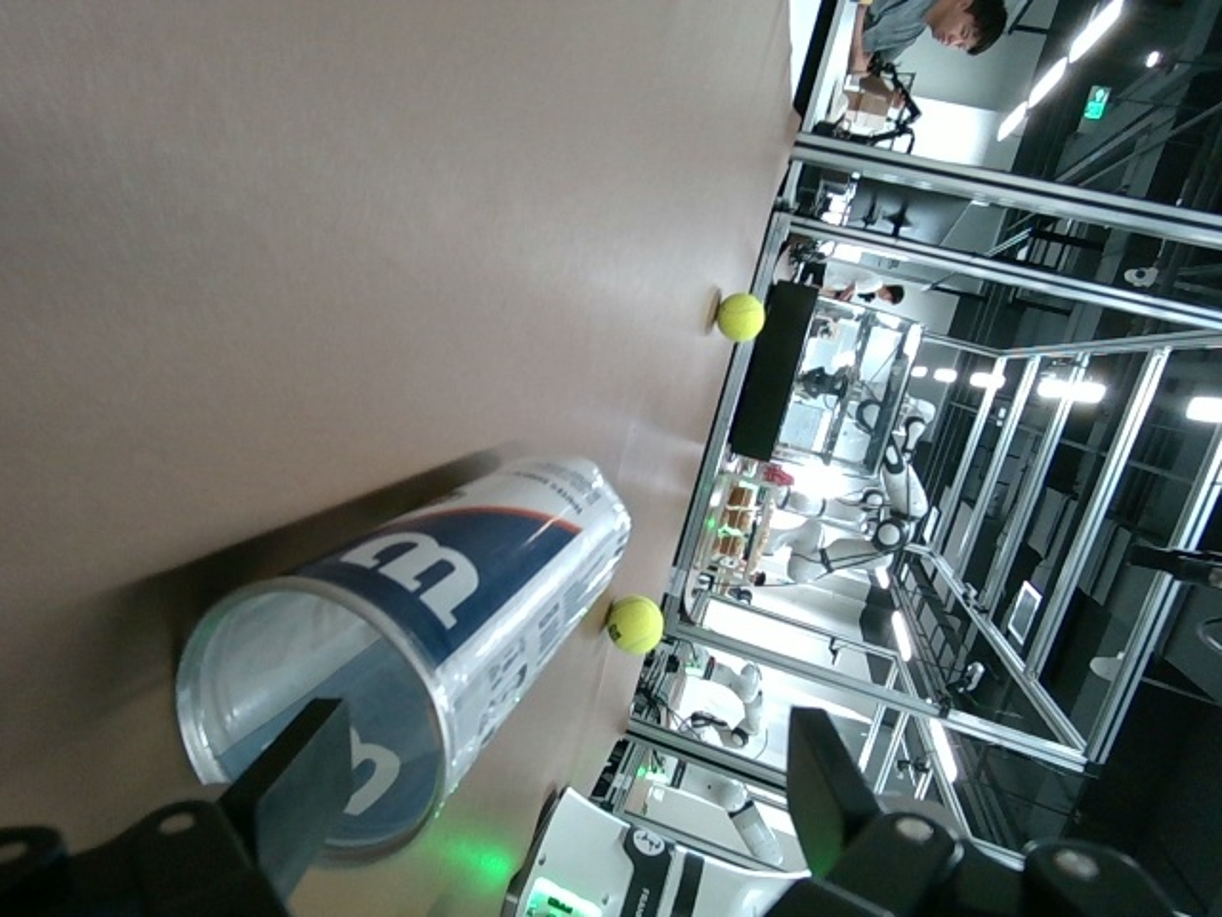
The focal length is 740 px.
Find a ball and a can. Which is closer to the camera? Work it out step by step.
Ball: at (634, 619), depth ≈ 85.9 cm
Can: at (430, 621), depth ≈ 20.3 cm
Comparison: 20.3 < 85.9
Closer to the camera: can
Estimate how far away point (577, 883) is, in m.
0.776
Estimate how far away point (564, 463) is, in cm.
33.8
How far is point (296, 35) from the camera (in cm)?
16.5
